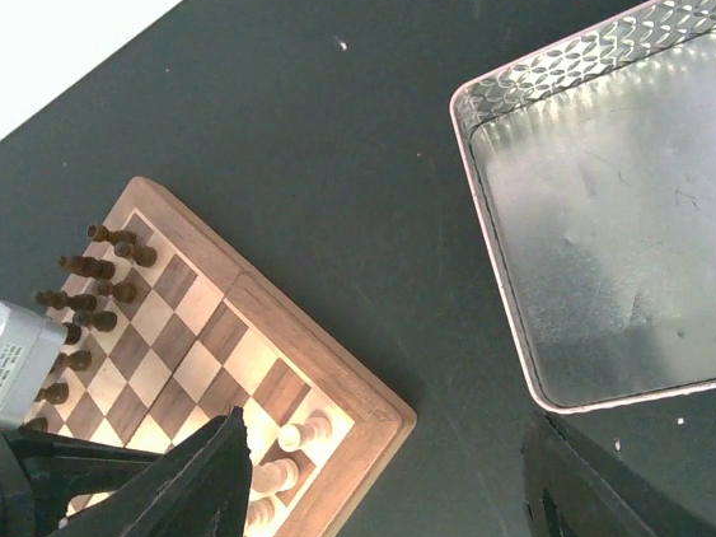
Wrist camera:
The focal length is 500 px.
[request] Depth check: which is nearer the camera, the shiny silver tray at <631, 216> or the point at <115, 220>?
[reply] the shiny silver tray at <631, 216>
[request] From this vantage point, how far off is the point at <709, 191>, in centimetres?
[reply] 24.2 cm
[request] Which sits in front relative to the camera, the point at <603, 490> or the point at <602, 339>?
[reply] the point at <603, 490>
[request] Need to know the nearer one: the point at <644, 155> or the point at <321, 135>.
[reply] the point at <644, 155>
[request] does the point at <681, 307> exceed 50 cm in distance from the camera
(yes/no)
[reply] no
